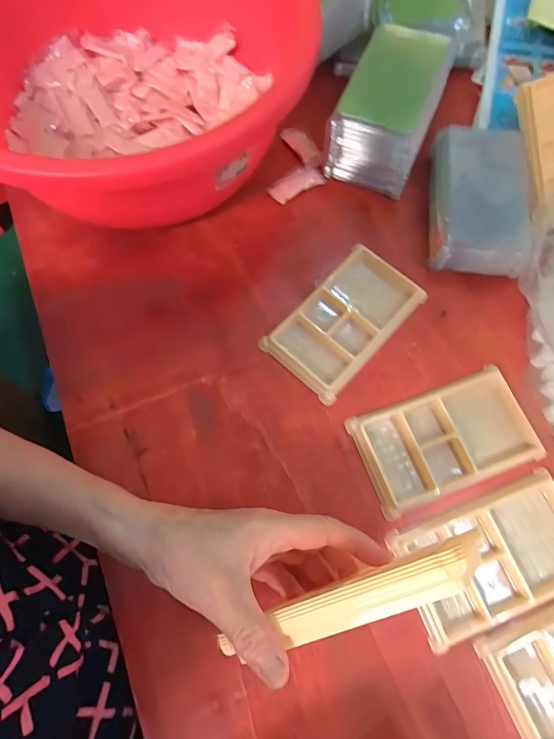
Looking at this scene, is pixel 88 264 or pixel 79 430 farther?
pixel 88 264

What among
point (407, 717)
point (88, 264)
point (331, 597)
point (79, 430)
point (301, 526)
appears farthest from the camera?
point (88, 264)

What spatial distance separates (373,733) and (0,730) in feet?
0.712

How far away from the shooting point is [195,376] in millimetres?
348

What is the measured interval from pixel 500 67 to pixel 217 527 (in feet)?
1.713

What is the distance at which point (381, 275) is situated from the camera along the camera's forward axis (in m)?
0.362

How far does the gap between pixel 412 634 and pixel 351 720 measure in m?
0.067

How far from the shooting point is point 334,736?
265 millimetres

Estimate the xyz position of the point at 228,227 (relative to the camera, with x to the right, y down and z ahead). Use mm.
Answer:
(-46, -136, 390)

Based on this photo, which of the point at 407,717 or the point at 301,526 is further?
the point at 407,717

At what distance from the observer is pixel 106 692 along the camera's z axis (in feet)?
0.949

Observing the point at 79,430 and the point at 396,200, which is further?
the point at 396,200

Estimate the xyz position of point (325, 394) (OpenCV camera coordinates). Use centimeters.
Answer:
(4.0, 2.1, 33.6)

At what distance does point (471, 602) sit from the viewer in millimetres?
292

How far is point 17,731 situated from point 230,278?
0.327 m

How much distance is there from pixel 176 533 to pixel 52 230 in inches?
12.71

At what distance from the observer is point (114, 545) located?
9.13 inches

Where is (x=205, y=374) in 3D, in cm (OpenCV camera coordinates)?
(-6.1, 0.4, 34.9)

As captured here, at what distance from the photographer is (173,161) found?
26.5cm

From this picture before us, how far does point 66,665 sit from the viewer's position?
9.50 inches

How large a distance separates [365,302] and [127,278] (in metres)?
0.221

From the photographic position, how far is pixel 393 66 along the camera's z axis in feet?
1.150

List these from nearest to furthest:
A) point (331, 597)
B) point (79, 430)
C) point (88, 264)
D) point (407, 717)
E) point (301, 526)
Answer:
point (331, 597) → point (301, 526) → point (407, 717) → point (79, 430) → point (88, 264)
